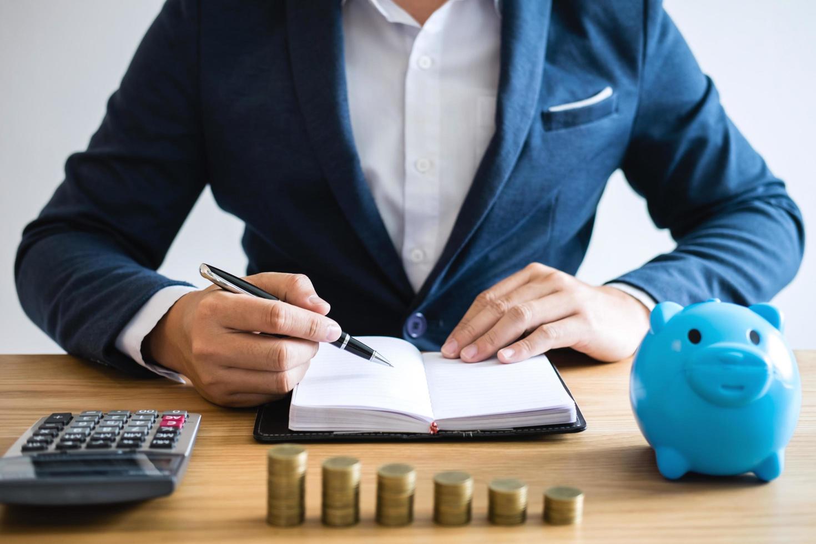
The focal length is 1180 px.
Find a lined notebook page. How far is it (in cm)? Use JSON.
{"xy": [492, 386], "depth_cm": 80.0}
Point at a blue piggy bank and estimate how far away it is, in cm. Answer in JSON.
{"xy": [715, 389], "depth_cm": 66.3}
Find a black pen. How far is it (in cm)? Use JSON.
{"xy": [258, 292], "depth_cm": 81.1}
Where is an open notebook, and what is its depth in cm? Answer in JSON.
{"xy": [426, 392], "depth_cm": 79.7}
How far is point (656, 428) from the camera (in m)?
0.69
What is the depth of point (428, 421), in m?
0.75
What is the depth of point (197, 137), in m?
1.10
